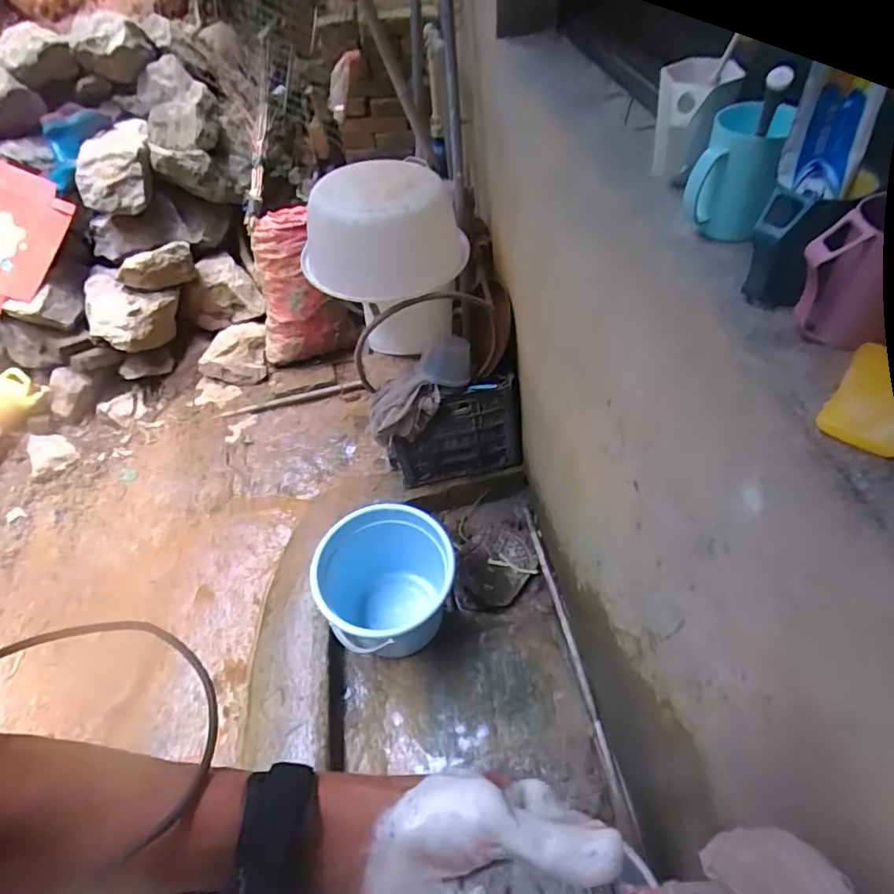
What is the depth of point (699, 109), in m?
0.584
